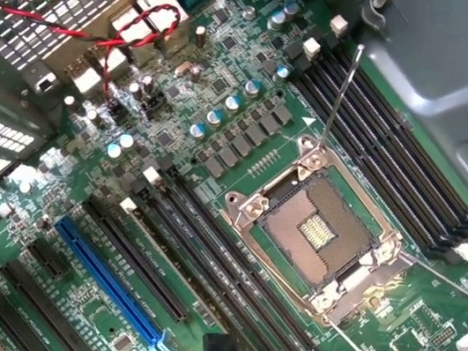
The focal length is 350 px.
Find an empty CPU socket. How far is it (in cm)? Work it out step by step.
Location: (321, 231)
Edge pixels: (279, 183), (347, 268)
Apparent size = sqrt((347 - 279)**2 + (268 - 183)**2) = 109 px
True size ~ 6.6 cm
Distance from the camera = focal length * true size / apparent size = 350 * 6.6 / 109 = 21.2 cm
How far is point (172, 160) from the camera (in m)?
0.192
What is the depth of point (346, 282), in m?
0.207
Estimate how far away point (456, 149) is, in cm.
20.4
